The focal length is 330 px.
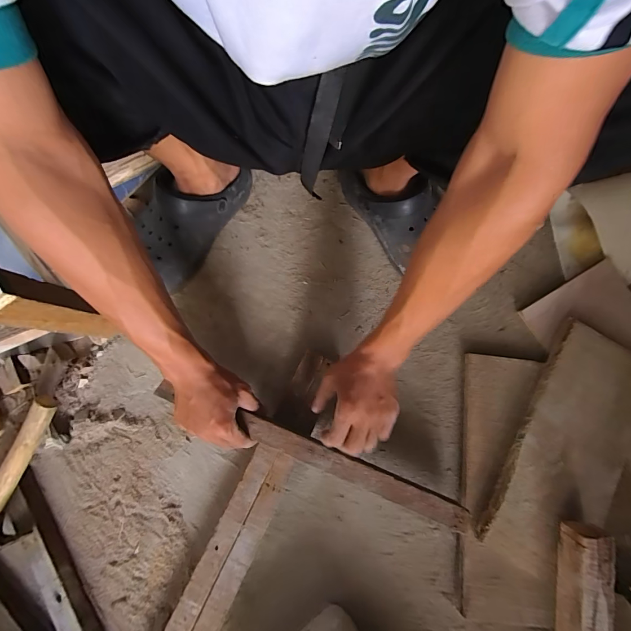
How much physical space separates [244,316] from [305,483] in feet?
0.894

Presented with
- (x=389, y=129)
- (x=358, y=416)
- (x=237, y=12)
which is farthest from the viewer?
(x=358, y=416)

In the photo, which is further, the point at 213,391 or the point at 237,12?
the point at 213,391

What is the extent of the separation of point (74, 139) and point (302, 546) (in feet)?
1.764

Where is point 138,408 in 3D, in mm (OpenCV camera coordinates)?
(-271, 142, 506)

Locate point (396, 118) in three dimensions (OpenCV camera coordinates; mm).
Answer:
(80, -195, 320)

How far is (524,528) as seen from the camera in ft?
1.460

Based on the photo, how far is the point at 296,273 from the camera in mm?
552

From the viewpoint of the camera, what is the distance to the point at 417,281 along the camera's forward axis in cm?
30.1

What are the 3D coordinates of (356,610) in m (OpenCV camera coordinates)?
(0.056, 0.402, 0.454)

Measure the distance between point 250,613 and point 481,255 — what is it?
54.2 cm

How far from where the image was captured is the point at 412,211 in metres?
0.484

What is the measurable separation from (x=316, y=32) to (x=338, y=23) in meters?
0.017

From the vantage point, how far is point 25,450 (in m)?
0.436

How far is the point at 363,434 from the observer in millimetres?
395

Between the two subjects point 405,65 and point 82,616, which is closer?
point 405,65

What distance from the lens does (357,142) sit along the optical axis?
0.356 m

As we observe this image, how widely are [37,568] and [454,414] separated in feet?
2.037

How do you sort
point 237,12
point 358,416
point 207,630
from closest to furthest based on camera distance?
1. point 237,12
2. point 358,416
3. point 207,630

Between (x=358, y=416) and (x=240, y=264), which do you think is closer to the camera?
(x=358, y=416)

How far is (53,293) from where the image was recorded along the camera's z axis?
0.366 meters

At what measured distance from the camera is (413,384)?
514mm

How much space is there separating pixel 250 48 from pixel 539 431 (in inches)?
22.36
